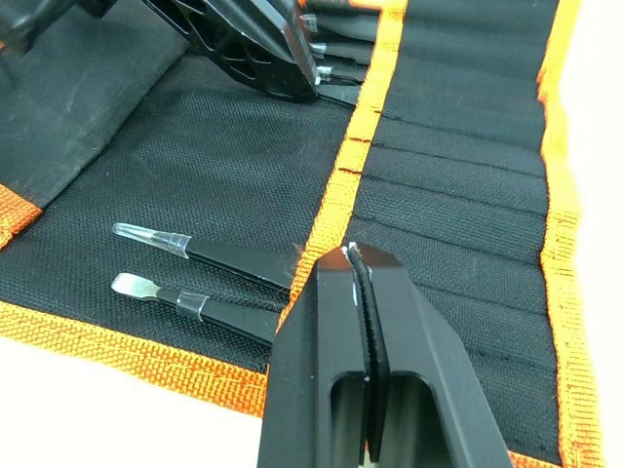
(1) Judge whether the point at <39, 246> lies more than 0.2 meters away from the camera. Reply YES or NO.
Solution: NO
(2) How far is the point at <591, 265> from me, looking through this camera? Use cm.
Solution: Its depth is about 10.5 centimeters.
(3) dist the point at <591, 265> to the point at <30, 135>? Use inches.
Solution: Around 7.2 inches.
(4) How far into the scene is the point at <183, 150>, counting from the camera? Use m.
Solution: Depth: 0.135 meters.
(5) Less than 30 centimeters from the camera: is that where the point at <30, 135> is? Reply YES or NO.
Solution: YES
